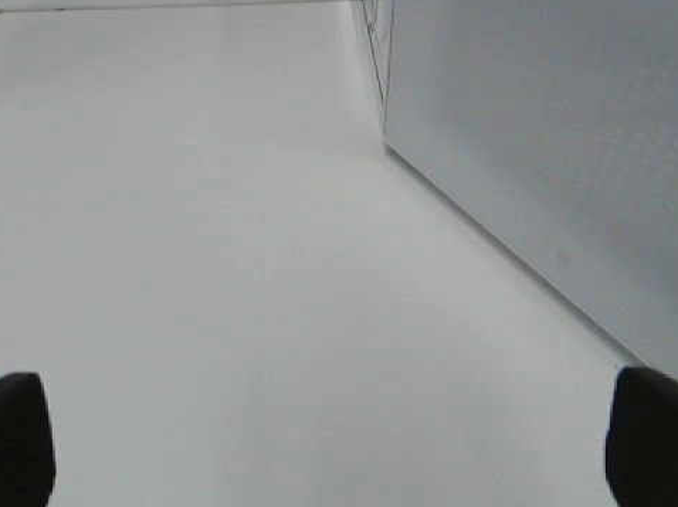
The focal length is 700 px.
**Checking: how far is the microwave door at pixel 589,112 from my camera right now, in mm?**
372 mm

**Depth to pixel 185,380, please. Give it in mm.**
415 mm

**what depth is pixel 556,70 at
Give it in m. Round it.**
0.38 m

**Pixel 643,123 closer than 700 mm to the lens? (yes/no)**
yes

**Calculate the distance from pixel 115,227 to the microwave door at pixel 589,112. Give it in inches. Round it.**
13 in

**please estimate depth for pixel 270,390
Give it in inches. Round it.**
16 in

